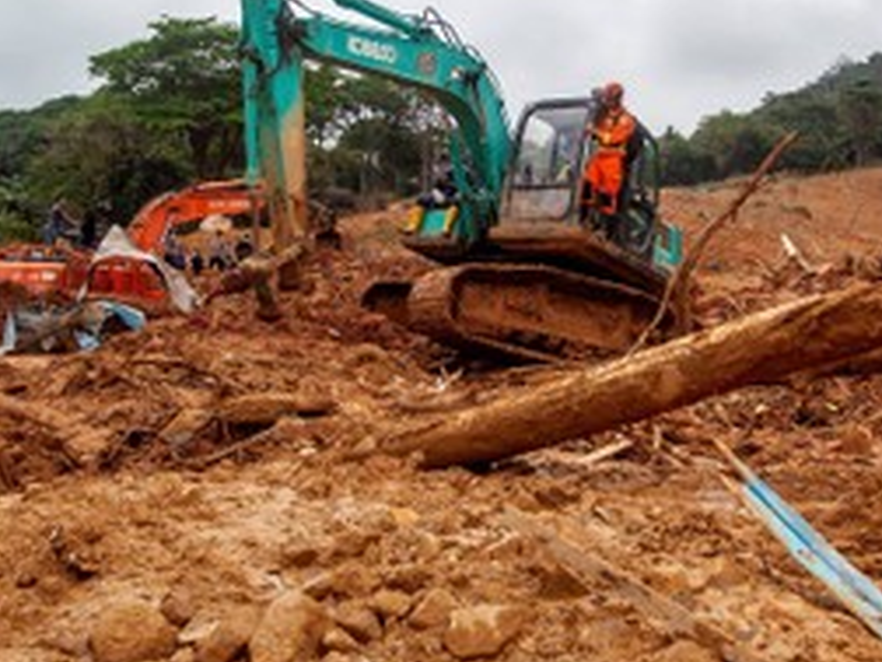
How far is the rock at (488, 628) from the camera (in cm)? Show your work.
Edges: (442, 631), (522, 631)
Real size ~ 24.0 cm
Size in the image = 522 - 442 = 80 px
Focal length ~ 1020 px
Depth = focal length * real size / size in the image = 1020 * 24.0 / 80 = 306.0 cm
